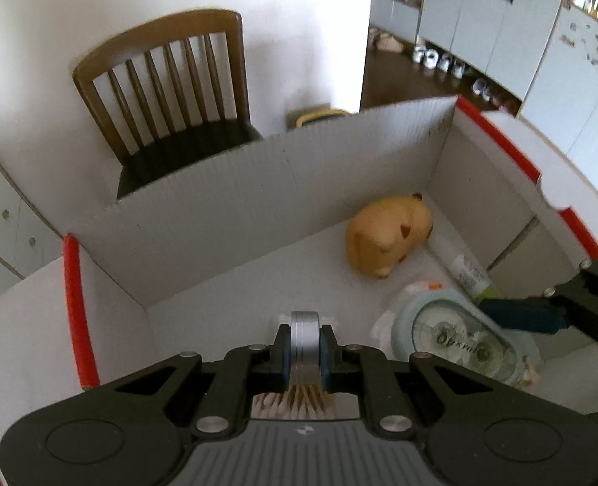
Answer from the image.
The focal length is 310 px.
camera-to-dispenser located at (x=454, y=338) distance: 0.140 m
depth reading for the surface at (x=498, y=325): 0.142 m
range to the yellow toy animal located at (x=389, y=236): 0.199 m
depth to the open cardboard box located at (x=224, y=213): 0.186 m
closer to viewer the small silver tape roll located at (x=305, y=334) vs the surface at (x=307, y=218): the small silver tape roll located at (x=305, y=334)
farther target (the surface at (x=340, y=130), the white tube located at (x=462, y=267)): the white tube located at (x=462, y=267)
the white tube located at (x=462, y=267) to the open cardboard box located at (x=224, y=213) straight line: 0.177 m
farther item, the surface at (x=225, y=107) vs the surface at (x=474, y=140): the surface at (x=225, y=107)
